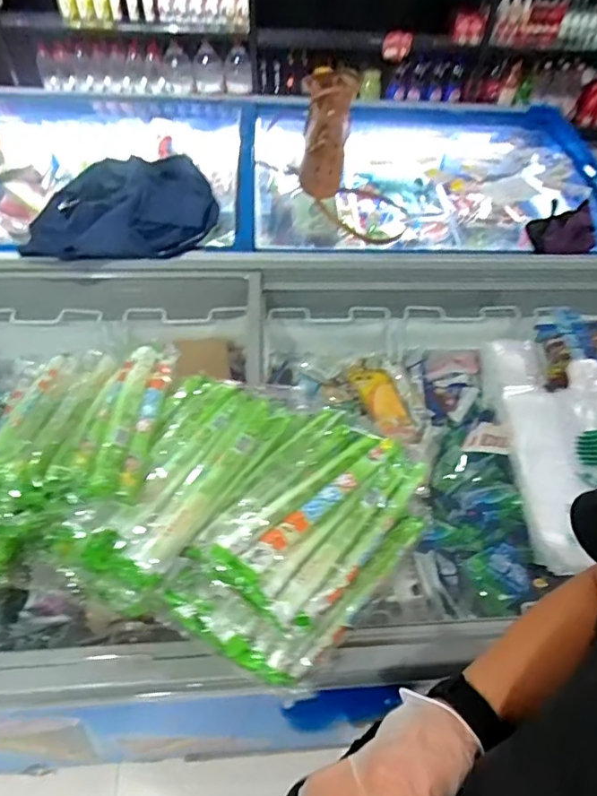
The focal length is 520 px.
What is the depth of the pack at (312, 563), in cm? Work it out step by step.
Edge pixels: (387, 438), (218, 652)
Physical size ≈ 33.3 cm
Size in pixels = √((387 - 218)² + (652 - 438)²) = 273 px
Depth = focal length × physical size / size in pixels = 520 × 33.3 / 273 = 63.4 cm
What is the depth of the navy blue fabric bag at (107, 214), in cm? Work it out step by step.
Edge pixels: (28, 228), (218, 221)
Physical size ≈ 39.9 cm
Size in pixels = √((218 - 28)² + (228 - 221)²) = 190 px
Depth = focal length × physical size / size in pixels = 520 × 39.9 / 190 = 109.2 cm
